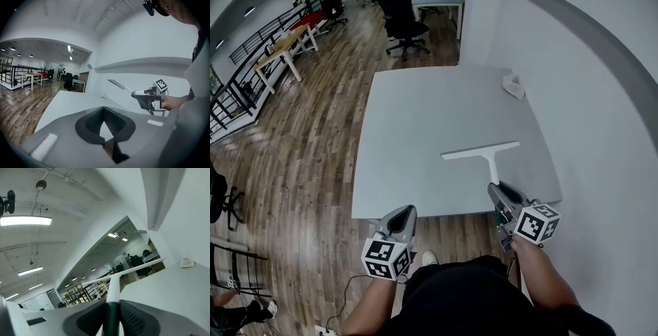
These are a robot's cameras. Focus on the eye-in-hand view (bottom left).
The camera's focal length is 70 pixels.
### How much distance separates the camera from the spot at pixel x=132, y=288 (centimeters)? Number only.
83.2

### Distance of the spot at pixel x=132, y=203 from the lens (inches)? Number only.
43.3

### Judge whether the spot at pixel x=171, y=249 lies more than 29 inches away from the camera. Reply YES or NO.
YES.

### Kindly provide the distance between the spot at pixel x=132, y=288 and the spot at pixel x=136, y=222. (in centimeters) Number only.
149.2

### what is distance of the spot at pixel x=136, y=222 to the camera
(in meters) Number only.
1.576

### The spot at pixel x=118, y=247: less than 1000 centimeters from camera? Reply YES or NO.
YES.

